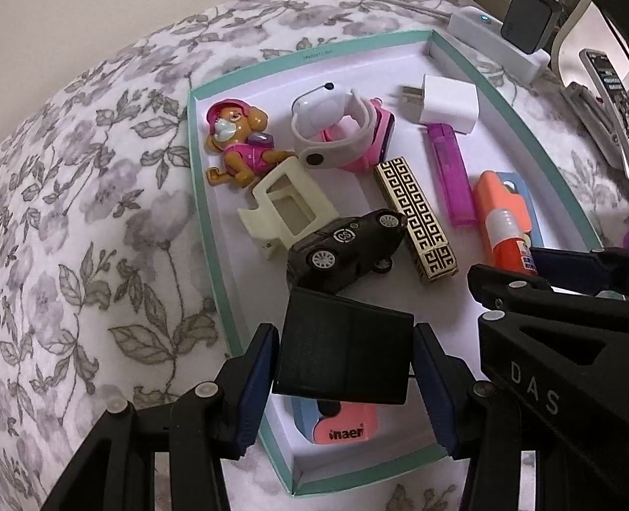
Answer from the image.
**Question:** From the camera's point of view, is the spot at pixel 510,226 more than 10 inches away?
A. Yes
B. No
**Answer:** B.

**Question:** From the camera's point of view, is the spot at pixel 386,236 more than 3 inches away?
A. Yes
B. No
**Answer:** A.

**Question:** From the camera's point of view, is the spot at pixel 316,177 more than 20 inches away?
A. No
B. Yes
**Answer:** A.

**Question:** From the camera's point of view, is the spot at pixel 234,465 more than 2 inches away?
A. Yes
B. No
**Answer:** A.

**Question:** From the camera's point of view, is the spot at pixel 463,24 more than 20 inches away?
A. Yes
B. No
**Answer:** B.

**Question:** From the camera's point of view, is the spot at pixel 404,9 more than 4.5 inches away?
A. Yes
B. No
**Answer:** A.

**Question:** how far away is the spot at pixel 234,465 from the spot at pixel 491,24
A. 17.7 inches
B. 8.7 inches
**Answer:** A.

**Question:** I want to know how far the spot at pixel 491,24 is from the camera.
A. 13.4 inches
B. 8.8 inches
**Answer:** B.

